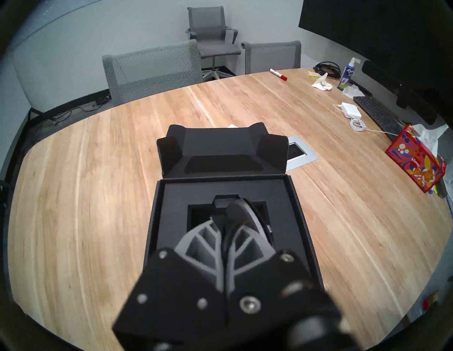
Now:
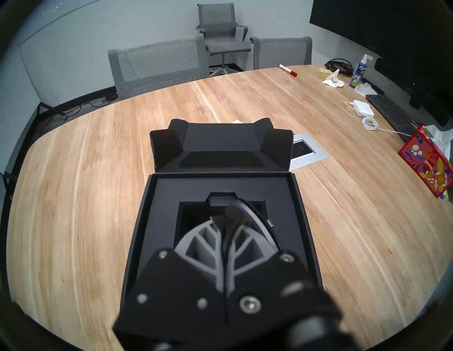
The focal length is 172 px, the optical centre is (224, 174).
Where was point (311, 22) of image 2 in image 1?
[300, 26]
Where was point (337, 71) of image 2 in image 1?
[325, 74]
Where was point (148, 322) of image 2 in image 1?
on the gripper
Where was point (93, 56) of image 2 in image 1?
[83, 60]
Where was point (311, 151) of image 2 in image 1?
[303, 153]
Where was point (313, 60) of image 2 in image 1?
[302, 64]
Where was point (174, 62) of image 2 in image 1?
[167, 68]
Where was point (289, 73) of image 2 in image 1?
[280, 77]
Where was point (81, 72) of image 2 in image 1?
[71, 77]
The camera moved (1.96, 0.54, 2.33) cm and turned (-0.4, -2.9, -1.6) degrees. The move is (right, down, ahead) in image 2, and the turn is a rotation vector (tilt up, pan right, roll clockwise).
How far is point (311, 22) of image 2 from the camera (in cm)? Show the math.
In image 1: (300, 26)
Lens distortion: too large to triangulate
Estimated depth ≈ 94.8 cm
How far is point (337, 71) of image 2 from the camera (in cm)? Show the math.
In image 1: (325, 74)
Lens distortion: too large to triangulate
Estimated depth ≈ 77.5 cm
